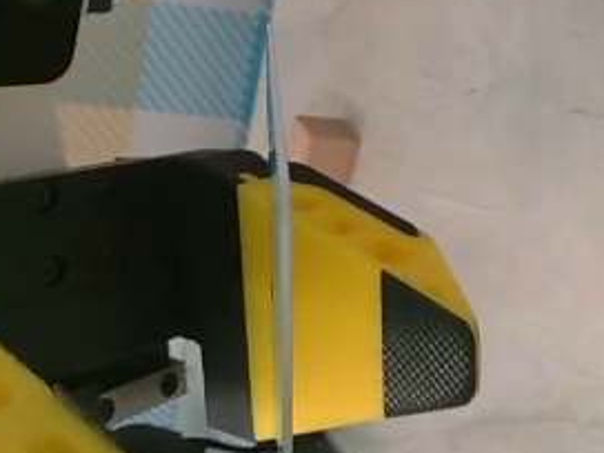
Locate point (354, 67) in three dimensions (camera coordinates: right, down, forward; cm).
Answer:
(3.0, -9.0, 49.7)

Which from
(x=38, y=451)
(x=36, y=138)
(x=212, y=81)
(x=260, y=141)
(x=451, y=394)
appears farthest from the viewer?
(x=212, y=81)

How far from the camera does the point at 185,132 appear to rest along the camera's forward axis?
707 millimetres

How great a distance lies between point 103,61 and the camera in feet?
2.16

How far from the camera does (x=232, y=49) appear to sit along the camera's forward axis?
2.266 ft

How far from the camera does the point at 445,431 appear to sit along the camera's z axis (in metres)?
0.40

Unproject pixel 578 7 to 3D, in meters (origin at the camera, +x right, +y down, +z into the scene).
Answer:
(0.102, -0.081, 0.324)

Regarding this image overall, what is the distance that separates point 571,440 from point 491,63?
0.520 feet

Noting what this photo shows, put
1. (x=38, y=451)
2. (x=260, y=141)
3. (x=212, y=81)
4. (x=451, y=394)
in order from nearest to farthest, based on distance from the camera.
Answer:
(x=38, y=451)
(x=451, y=394)
(x=260, y=141)
(x=212, y=81)

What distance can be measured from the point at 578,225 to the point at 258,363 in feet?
0.58

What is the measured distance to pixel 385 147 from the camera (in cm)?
45.8

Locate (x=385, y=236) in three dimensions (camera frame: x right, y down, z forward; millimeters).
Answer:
(16, 2, 173)

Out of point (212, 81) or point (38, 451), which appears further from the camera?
point (212, 81)

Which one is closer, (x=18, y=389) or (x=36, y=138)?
(x=18, y=389)

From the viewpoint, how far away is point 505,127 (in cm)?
36.3

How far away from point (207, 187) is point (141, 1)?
500 millimetres

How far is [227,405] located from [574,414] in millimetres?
171

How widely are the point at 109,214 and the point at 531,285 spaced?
0.21 m

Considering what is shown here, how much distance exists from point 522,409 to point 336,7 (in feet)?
0.92

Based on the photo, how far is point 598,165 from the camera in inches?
12.26

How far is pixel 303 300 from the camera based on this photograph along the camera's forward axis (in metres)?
0.17

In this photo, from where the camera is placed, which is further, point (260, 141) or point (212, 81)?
point (212, 81)

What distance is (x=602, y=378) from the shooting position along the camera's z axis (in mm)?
304
